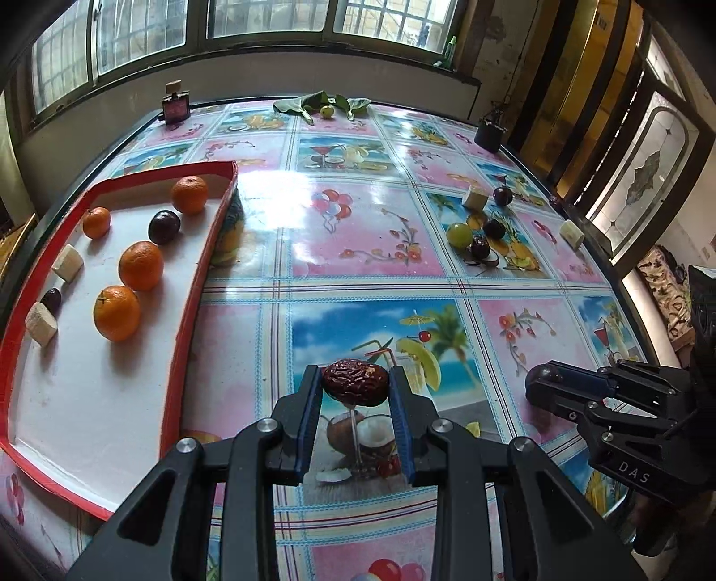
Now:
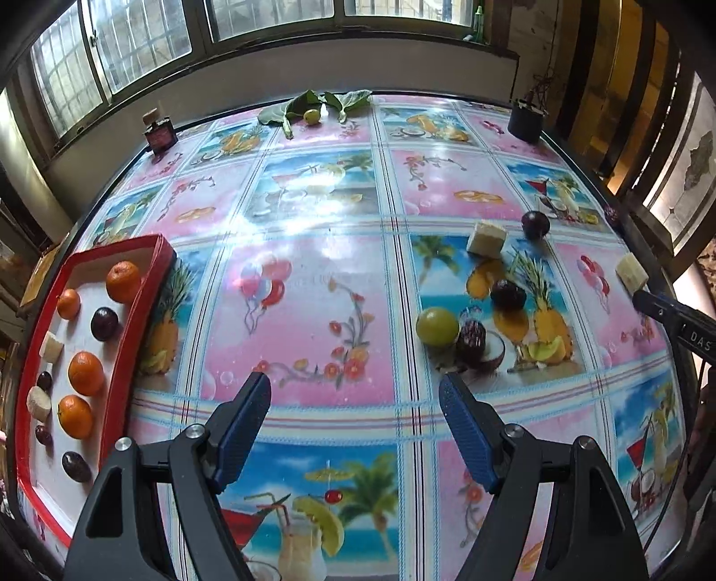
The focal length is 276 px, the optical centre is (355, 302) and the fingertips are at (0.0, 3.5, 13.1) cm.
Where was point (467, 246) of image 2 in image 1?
[461, 203]
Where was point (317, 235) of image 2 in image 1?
[364, 183]
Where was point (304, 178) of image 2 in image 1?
[337, 151]
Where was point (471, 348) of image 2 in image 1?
[483, 247]
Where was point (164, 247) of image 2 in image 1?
[236, 172]
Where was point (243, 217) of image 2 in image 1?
[296, 167]
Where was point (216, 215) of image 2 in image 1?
[268, 164]
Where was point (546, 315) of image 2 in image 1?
[518, 245]
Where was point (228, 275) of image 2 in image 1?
[296, 199]
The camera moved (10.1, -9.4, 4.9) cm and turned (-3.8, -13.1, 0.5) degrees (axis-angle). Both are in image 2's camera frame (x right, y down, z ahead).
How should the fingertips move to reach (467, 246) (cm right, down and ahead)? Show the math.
Same point in image 1: (461, 203)
Lens distortion: too large to triangulate
Estimated depth ≈ 20.2 cm
Right of the camera ≈ 8.8 cm
Down from the camera ≈ -4.4 cm
From the fingertips = (right, down, depth) - fingertips = (8.8, -4.4, 20.2) - (0.0, 3.5, 13.1) = (8.8, -7.9, 7.1) cm
Would the fingertips close on that exact spot? no
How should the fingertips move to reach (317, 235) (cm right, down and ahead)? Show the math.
Same point in image 1: (364, 183)
Lens distortion: small
Without the rotation = (364, 183) rotated by (3.8, 13.1, -0.5) degrees = (429, 156)
Shift in x = 429 - 317 = 112 px
Pixels from centre = 429 - 355 = 74 px
Depth = (focal length · move right - pixels from centre · move ahead) / shift = (276 · 10.1 - 74 · 4.9) / 112 = (2787.6 - 362.6) / 112 = 2425 / 112 = 21.7 cm
Right of the camera = (x - centre x) · depth / focal length = (317 - 355) · 21.7 / 276 = -3.0 cm
Down from the camera = (y - centre y) · depth / focal length = (235 - 302) · 21.7 / 276 = -5.3 cm
From the fingertips = (right, down, depth) - fingertips = (-3.0, -5.3, 21.7) - (0.0, 3.5, 13.1) = (-3.0, -8.8, 8.6) cm
Would the fingertips close on that exact spot? no
